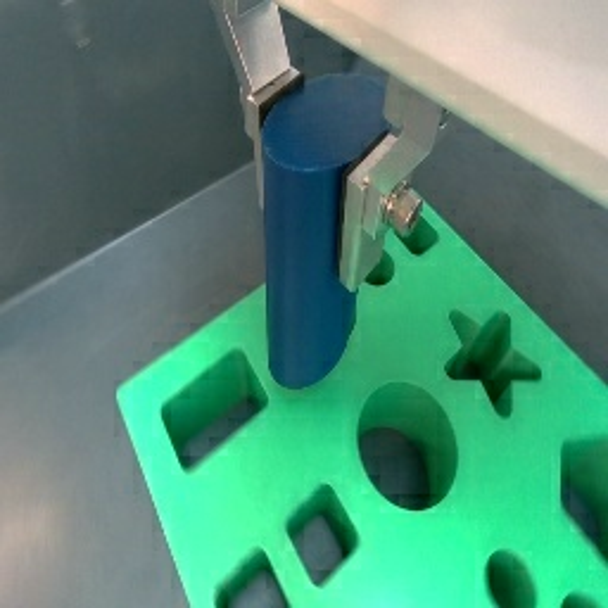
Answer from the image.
Checking: how far is the spot at pixel (226, 402) from my camera right now (cm)? Roughly 24.5 centimeters
Where along the depth axis is the spot at pixel (459, 231), counting from the camera (cm)? Roughly 31.7 centimeters
Of the two, the spot at pixel (32, 364) and the spot at pixel (186, 184), which one is farther back? The spot at pixel (186, 184)
What's the depth of the spot at pixel (195, 326) in this frame (cm)? Roughly 28.4 centimeters
Depth reading at the spot at pixel (366, 119) (cm)? Roughly 12.2 centimeters
Distance of the spot at pixel (343, 537) from the lens (cm)? Roughly 20.2 centimeters
